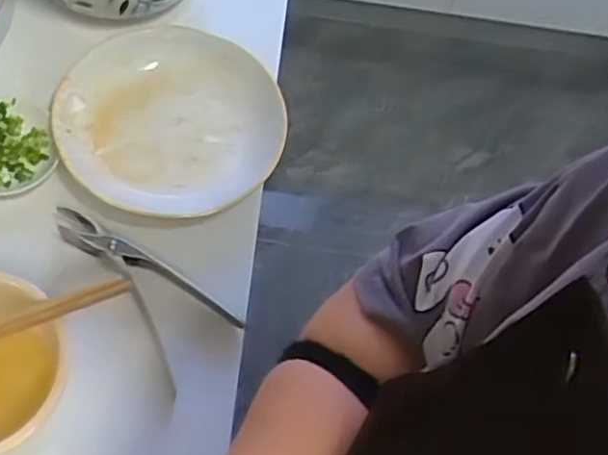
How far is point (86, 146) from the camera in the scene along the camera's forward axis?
58.7cm

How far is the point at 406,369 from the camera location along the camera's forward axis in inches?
14.06

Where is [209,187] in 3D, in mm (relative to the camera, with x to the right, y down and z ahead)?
(-80, -34, 588)

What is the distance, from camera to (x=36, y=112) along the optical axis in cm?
59.3

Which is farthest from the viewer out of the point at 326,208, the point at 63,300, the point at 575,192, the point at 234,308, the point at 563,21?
the point at 563,21

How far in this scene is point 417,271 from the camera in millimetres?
368

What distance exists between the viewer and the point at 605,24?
1.872m

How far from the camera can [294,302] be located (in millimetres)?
1306

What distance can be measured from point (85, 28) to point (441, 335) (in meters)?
0.483

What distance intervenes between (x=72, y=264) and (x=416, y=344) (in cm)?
31.2

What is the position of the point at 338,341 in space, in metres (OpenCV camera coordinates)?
(0.018, 0.062, 0.385)

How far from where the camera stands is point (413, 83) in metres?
1.755

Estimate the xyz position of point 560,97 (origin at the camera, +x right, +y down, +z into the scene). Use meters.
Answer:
(0.622, -0.321, 1.859)

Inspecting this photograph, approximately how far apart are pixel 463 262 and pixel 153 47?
0.405 m

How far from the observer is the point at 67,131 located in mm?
582

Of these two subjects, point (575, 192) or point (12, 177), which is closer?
point (575, 192)

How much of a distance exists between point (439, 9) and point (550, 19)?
0.279 metres

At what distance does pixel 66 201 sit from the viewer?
0.563 meters

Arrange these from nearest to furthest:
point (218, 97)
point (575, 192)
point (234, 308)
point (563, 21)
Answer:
1. point (575, 192)
2. point (234, 308)
3. point (218, 97)
4. point (563, 21)

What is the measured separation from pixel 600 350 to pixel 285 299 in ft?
3.535

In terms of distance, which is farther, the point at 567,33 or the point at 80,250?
the point at 567,33

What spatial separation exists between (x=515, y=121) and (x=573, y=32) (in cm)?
28.6
